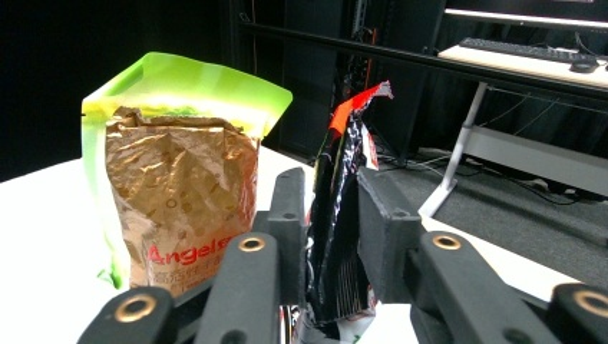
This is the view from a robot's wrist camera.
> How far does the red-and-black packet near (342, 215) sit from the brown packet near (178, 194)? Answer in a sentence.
The real-world distance between the brown packet near (178, 194) and the red-and-black packet near (342, 215) is approximately 0.11 metres.
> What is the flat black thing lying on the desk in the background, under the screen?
A computer keyboard
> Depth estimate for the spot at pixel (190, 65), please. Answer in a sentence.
The camera's distance to the spot at pixel (190, 65) comes out to 0.23 metres.
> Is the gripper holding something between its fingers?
Yes, it is.
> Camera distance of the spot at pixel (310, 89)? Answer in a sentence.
Seen from the camera, the spot at pixel (310, 89) lies at a depth of 1.56 metres.
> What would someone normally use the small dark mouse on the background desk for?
It is used to move the pointer and click on things on a computer screen.
